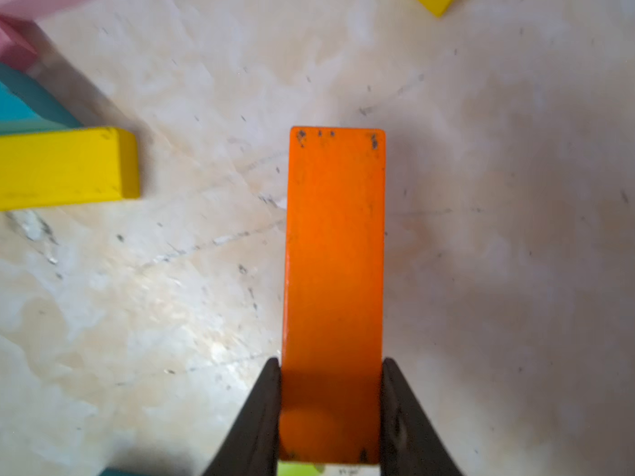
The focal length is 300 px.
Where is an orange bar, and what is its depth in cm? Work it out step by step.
Pixel: (335, 228)
Edges: (285, 294), (382, 297)
Span in the image = √((382 - 285)² + (297 - 294)²) = 97 px
Real span ≈ 2.8 cm
Distance from the camera = focal length × real span / span in the image = 300 × 2.8 / 97 = 8.7 cm
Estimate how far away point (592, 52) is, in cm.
15.9
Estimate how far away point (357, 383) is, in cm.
8.5
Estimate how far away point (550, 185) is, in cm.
15.6
